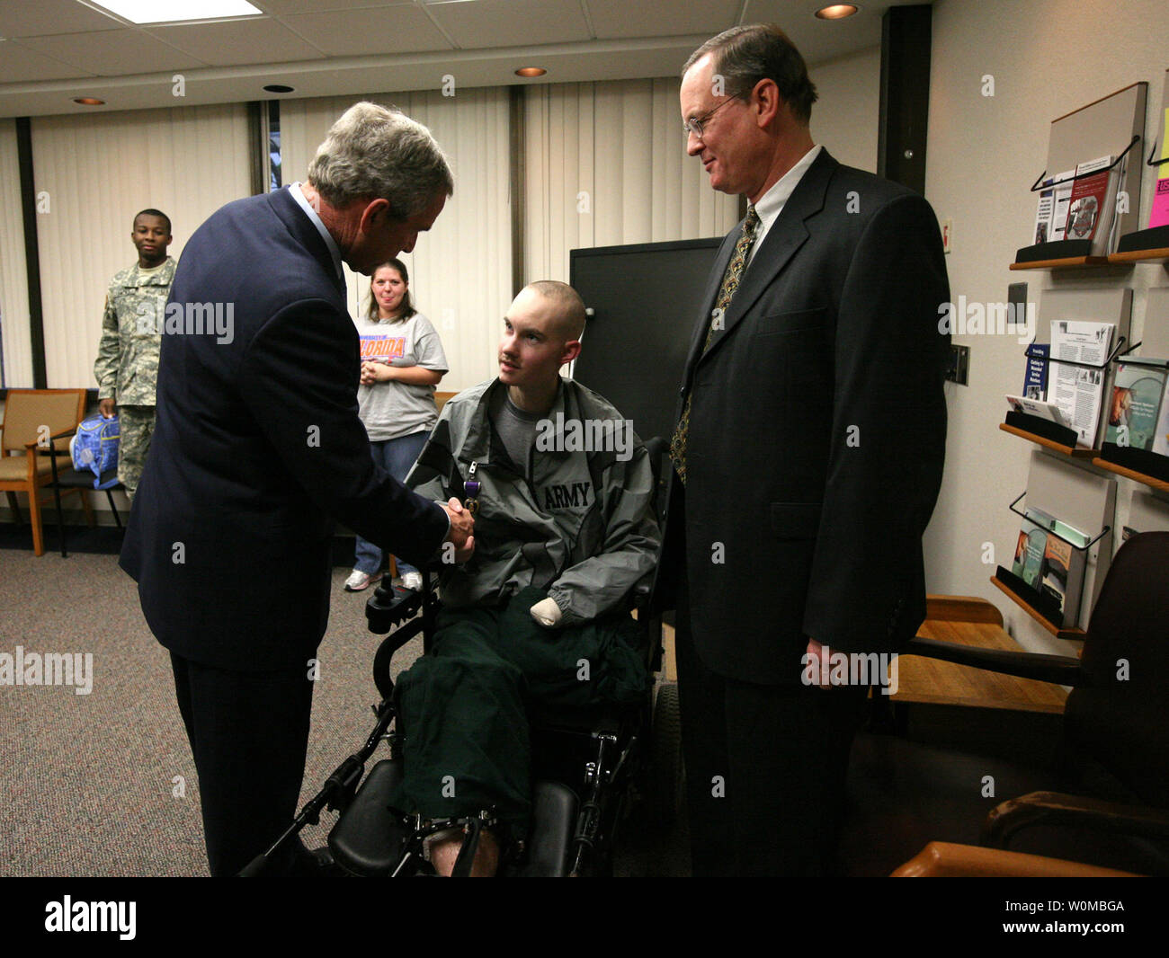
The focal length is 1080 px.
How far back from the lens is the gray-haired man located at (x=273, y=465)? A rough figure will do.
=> Approx. 6ft.
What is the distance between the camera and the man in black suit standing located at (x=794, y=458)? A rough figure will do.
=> Approx. 6ft.
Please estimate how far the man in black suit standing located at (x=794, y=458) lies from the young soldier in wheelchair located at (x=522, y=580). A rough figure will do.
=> Approx. 3ft.
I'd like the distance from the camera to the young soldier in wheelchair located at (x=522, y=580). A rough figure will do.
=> Approx. 8ft.
